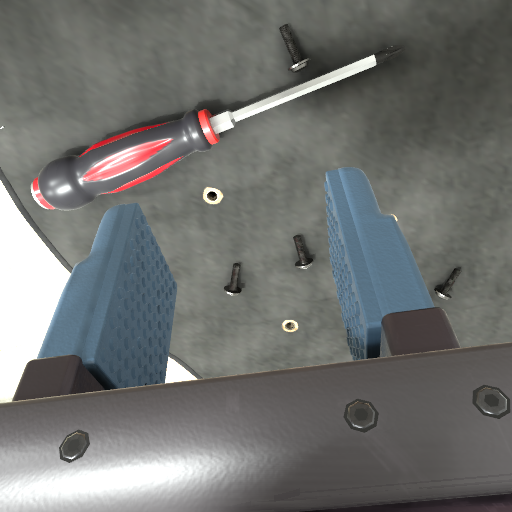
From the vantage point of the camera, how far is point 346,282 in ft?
0.322

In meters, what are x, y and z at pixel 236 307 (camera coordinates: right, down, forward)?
(-0.016, 0.043, 0.355)

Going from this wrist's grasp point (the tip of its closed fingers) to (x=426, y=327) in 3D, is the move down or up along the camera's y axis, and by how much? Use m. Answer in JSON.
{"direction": "down", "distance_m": 0.019}

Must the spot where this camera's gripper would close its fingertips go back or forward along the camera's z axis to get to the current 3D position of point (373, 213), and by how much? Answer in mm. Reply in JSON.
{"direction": "back", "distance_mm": 32}

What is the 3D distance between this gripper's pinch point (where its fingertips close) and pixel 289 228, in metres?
0.187

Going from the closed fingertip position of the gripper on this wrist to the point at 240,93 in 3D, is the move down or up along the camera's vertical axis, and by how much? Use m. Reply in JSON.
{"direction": "up", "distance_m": 0.096}

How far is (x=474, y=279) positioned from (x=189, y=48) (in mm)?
271

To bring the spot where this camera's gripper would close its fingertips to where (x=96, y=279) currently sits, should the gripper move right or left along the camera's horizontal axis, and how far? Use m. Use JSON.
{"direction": "left", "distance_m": 0.033}

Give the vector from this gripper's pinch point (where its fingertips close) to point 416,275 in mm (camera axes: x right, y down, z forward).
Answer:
(36, 10, -47)

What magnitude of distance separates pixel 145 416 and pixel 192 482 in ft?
0.043

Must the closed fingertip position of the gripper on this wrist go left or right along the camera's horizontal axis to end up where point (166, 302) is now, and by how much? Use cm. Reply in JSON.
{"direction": "left", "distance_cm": 2.3}

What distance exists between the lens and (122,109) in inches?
10.70

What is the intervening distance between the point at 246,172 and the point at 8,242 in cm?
139.0

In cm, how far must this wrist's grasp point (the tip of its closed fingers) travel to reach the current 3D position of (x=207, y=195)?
17.9

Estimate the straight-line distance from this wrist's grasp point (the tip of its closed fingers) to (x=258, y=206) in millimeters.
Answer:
178

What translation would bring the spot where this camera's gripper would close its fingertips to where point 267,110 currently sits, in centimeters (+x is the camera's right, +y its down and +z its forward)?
(1.1, -8.7, 14.0)

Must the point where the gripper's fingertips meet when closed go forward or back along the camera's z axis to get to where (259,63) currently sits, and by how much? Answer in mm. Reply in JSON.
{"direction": "forward", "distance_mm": 126}

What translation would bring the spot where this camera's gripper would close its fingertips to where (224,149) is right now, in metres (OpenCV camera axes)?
(-0.017, -0.065, 0.154)

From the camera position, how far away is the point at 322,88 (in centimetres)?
26.3

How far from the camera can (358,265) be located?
89 mm
